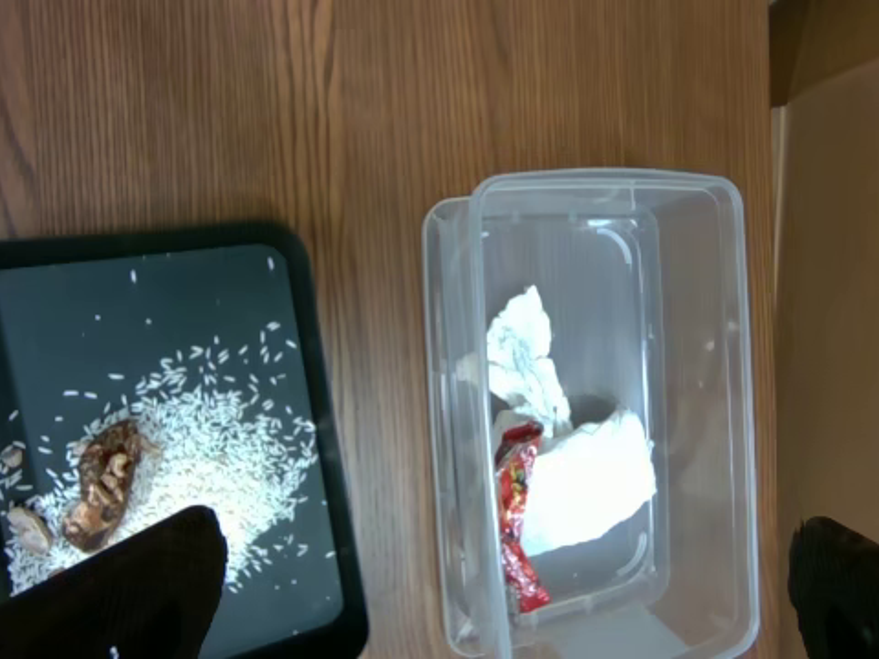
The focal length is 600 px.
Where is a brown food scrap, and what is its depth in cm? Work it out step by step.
Pixel: (112, 454)
Edges: (79, 548), (125, 421)
Size in the image = √((125 − 79)² + (548 − 421)²) = 135 px
Real size ≈ 7.2 cm
Depth = focal length × real size ÷ size in the image = 600 × 7.2 ÷ 135 = 32.0 cm
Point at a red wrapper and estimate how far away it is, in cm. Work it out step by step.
Pixel: (522, 438)
Edges: (519, 427), (525, 612)
Size in the image = √((525 − 519)² + (612 − 427)²) = 185 px
Real size ≈ 12.7 cm
Depth = focal length × real size ÷ size in the image = 600 × 12.7 ÷ 185 = 41.2 cm
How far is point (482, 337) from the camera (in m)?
0.318
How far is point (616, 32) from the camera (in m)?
0.464
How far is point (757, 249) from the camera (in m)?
0.534
